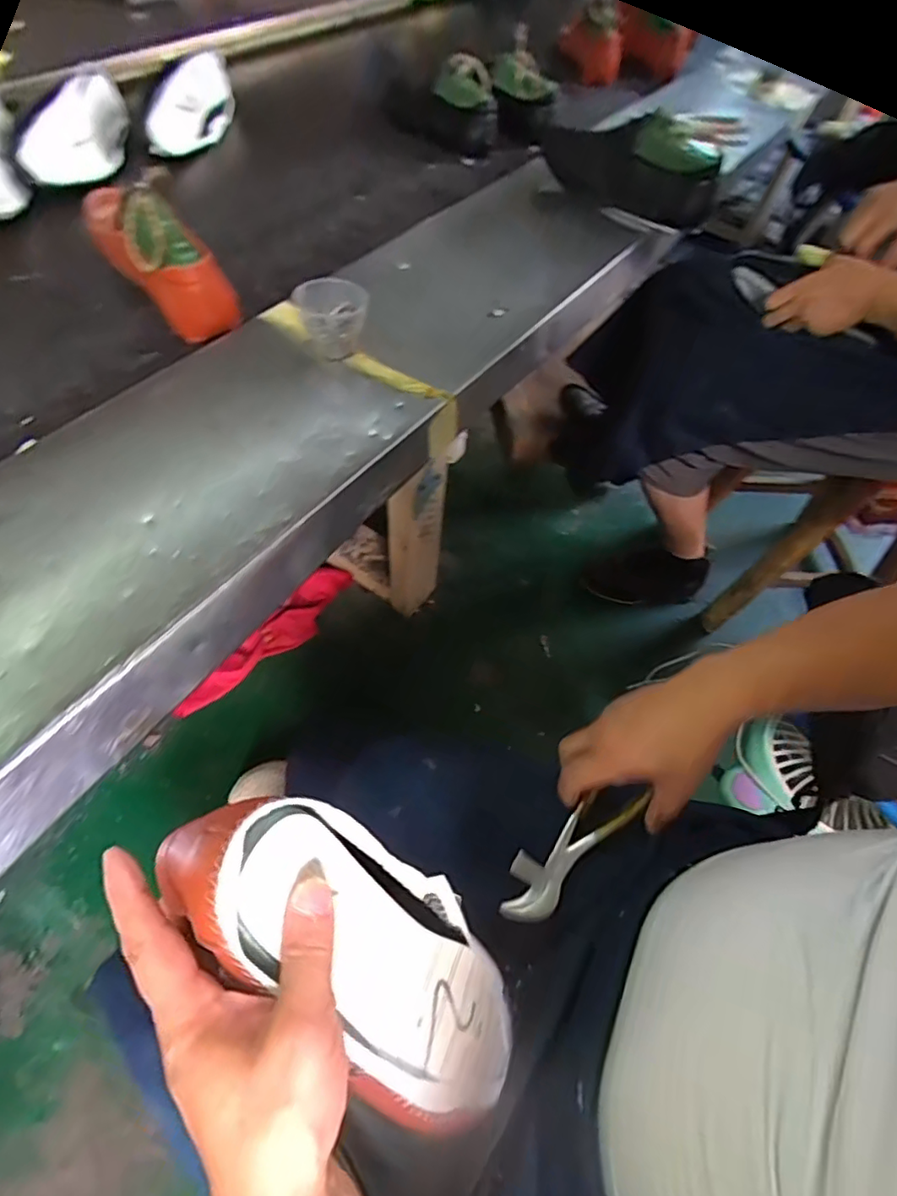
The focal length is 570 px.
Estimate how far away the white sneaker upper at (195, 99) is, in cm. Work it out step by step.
Opposite edges: (190, 55), (189, 156)
True size parallel to the image plane ≈ 14.8 cm
Size in the image = sqrt((190 - 189)^2 + (156 - 55)^2) = 101 px
Distance = focal length * true size / size in the image = 570 * 14.8 / 101 = 83.5 cm
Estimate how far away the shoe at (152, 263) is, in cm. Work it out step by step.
Opposite edges: (99, 188), (226, 333)
True size parallel to the image plane ≈ 20.7 cm
Size in the image = sqrt((226 - 99)^2 + (333 - 188)^2) = 193 px
Distance = focal length * true size / size in the image = 570 * 20.7 / 193 = 61.1 cm
